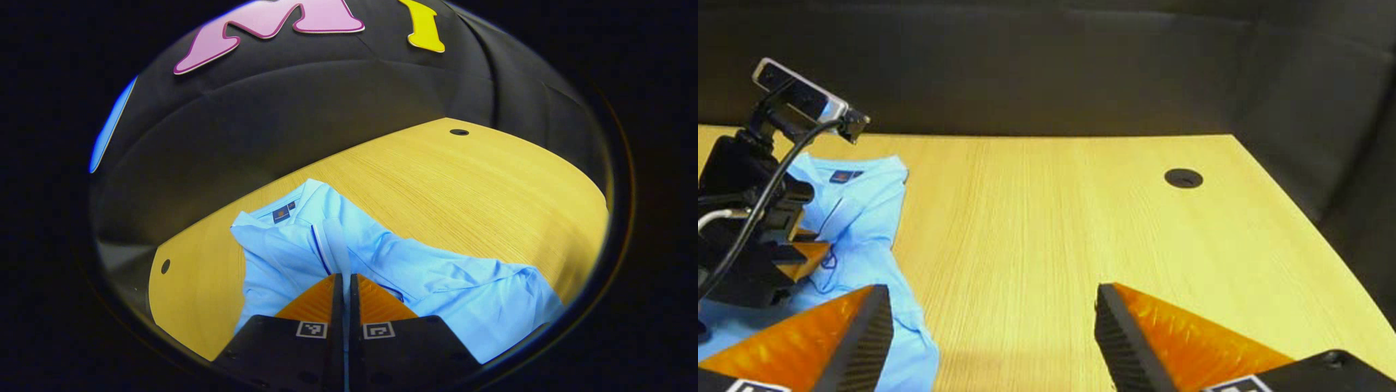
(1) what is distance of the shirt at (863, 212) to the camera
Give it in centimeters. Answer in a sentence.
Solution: From the viewpoint of this photo, the shirt at (863, 212) is 46.6 cm away.
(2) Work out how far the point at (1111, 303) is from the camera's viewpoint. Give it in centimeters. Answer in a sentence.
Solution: In this image, the depth of the point at (1111, 303) is roughly 14.2 cm.
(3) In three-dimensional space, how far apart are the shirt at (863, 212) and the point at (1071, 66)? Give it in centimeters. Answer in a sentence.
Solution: The actual distance between the shirt at (863, 212) and the point at (1071, 66) is close to 35.4 cm.
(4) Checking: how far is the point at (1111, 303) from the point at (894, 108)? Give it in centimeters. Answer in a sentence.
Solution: Measured in 3D, the distance from the point at (1111, 303) to the point at (894, 108) is 56.4 cm.
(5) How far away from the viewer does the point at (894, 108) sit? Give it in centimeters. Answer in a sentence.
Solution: The point at (894, 108) sits 61.1 cm from the camera.
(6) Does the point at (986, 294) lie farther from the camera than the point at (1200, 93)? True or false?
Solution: False.
